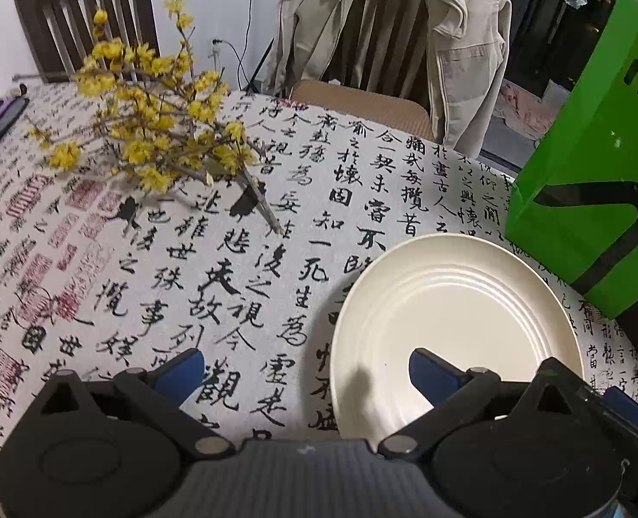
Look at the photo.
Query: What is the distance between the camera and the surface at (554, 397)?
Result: About 2.9 in.
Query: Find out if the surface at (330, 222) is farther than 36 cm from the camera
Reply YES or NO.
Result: NO.
